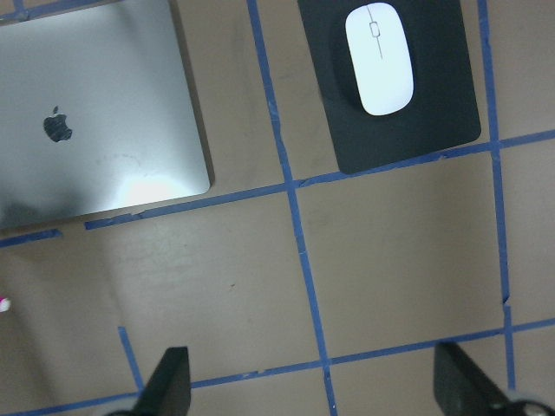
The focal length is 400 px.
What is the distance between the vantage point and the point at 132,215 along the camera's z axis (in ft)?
1.556

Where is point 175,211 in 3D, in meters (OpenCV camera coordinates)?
(-0.127, 0.008, 0.474)

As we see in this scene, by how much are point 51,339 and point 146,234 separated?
195 mm

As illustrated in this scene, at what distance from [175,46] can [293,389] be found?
0.447m

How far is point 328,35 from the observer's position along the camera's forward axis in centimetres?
42.9

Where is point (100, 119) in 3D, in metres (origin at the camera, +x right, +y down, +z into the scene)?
(-0.202, -0.095, 0.443)

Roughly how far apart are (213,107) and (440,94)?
251 millimetres

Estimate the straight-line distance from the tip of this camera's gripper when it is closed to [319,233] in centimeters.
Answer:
32.4

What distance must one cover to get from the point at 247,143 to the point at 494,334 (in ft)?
1.305

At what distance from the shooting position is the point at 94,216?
47.4 centimetres

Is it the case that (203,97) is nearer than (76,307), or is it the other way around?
(203,97)

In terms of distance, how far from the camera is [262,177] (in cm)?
46.4

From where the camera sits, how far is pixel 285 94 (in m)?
0.443

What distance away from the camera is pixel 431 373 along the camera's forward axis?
528 millimetres

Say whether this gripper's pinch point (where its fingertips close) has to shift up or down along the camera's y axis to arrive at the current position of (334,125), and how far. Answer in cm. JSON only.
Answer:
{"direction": "up", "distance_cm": 15.0}

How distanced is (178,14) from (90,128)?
0.158 m

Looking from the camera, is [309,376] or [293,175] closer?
[293,175]

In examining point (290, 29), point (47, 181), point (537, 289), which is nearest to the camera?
point (290, 29)

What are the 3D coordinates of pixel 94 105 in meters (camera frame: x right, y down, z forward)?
(-0.207, -0.110, 0.440)

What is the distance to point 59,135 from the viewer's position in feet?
1.467

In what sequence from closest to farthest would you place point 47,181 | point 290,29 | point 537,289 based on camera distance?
1. point 290,29
2. point 47,181
3. point 537,289

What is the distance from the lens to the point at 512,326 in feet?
1.680

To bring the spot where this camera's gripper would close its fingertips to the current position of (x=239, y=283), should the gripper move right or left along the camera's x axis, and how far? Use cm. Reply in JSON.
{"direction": "left", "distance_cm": 6.4}

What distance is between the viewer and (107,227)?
478mm

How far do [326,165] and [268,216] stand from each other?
9.0 cm

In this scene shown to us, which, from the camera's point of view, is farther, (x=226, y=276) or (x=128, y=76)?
(x=226, y=276)

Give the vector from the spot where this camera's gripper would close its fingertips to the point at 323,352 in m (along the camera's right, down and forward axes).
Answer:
(0.041, 0.131, 0.360)
